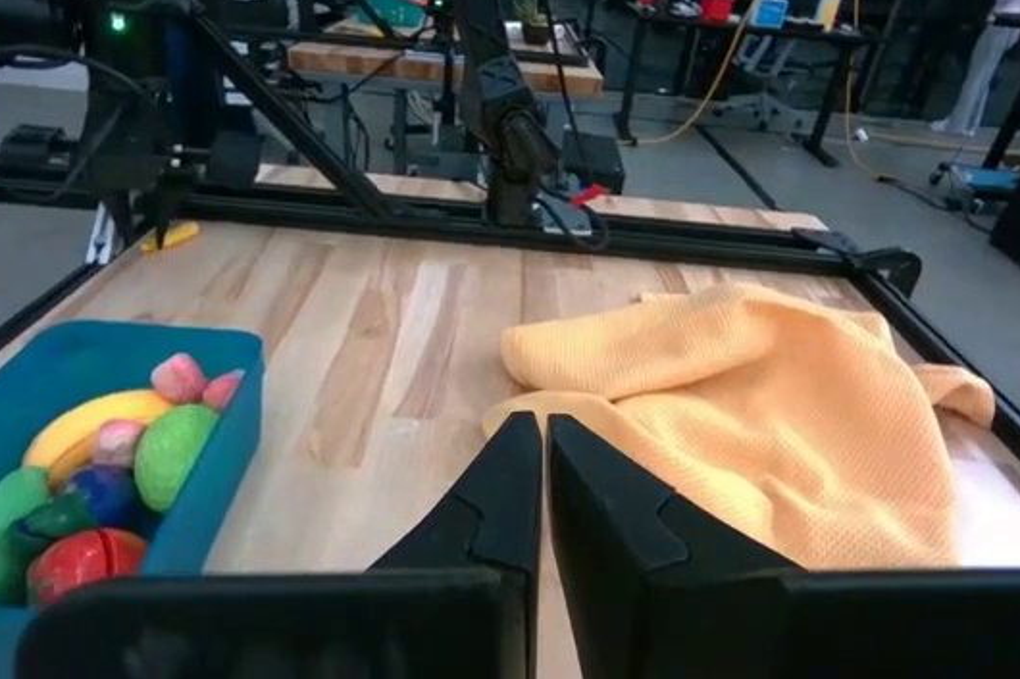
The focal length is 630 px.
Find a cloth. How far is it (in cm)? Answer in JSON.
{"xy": [745, 385], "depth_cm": 43.3}
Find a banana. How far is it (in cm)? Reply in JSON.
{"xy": [62, 447], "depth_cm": 32.5}
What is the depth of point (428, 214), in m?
0.659
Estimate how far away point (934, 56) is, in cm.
429.1
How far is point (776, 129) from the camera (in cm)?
454.6
